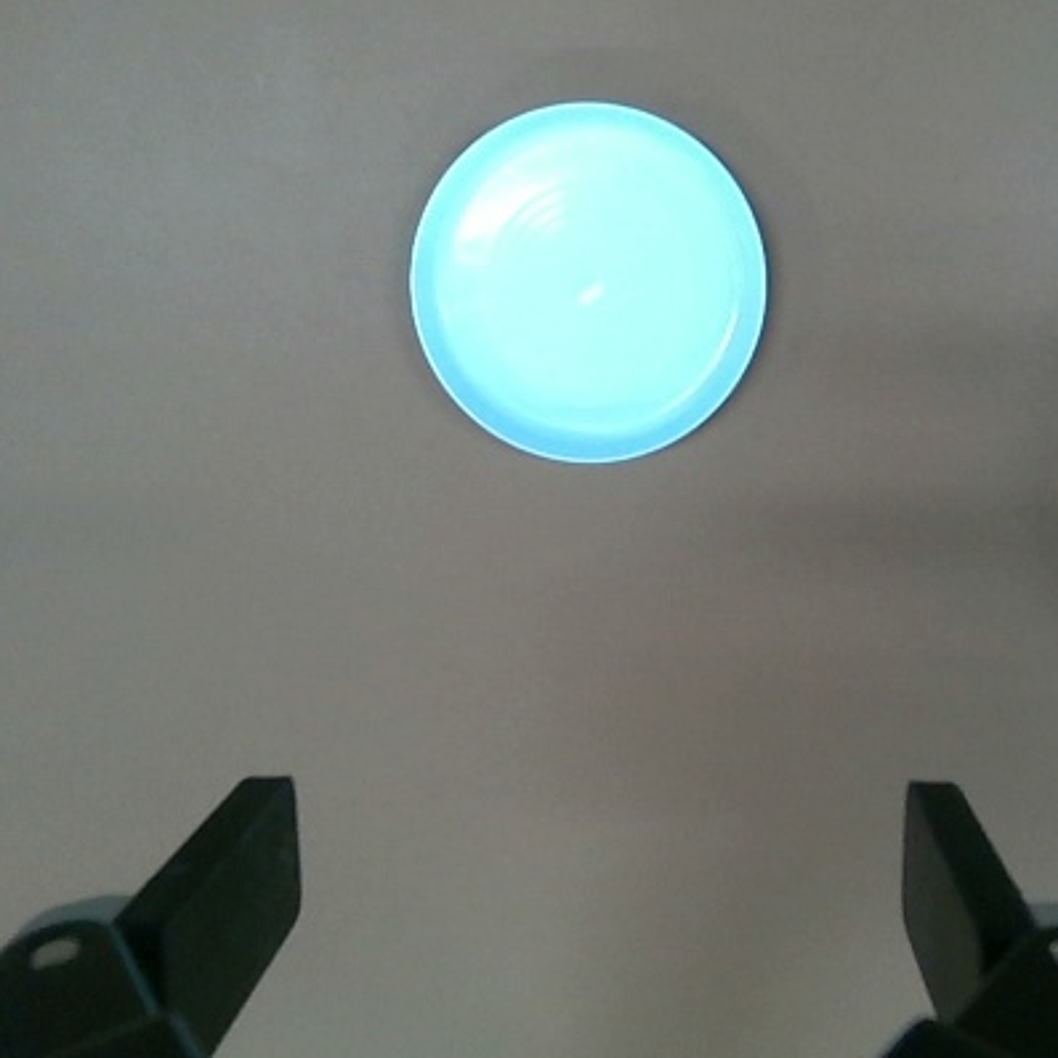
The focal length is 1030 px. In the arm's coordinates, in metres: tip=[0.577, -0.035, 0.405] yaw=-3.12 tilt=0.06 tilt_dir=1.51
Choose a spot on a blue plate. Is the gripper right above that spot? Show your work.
Blue plate: pixel (588, 280)
Spot straight below the gripper: (650, 454)
Offset right in the image ≈ -0.031 m
Offset up in the image ≈ 0.096 m
Image right, in the arm's axes = (cos(yaw), sin(yaw)) = (cos(-3.12), sin(-3.12)) = (-1.000, -0.022)
Image up, in the arm's axes = (-sin(yaw), cos(yaw)) = (0.022, -1.000)
Move = offset right × image right + offset up × image up = -0.031 × (-1.000, -0.022) + 0.096 × (0.022, -1.000) = (0.033, -0.095) m
Target = tip + move = (0.577, -0.035) + (0.033, -0.095) = (0.610, -0.130) m
Distance to move = √(0.033² + (-0.095)²) = 0.101 m
Lined up (within 0.02 m)? 0.101 ≥ 0.02, so no
